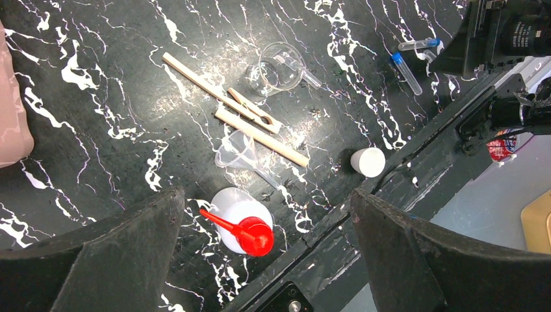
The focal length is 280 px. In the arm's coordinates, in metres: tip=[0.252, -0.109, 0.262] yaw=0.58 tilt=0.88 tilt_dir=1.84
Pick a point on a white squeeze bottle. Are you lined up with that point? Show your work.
White squeeze bottle: at (240, 216)
Spot straight below the gripper: (206, 163)
Error right in the image ≈ 0.020 m
Error up in the image ≈ -0.048 m
Image right, in the arm's axes = (cos(yaw), sin(yaw)) = (cos(0.58), sin(0.58)) = (0.836, 0.548)
Image up, in the arm's axes = (-sin(yaw), cos(yaw)) = (-0.548, 0.836)
Move = error right * image right + error up * image up = 0.020 * (0.836, 0.548) + (-0.048) * (-0.548, 0.836) = (0.043, -0.029) m
Goal = tip + move = (0.252, -0.109) + (0.043, -0.029) = (0.295, -0.138) m
Distance to move = sqrt(0.043^2 + (-0.029)^2) = 0.052 m
Lined up (within 0.02 m)? 0.052 >= 0.02, so no
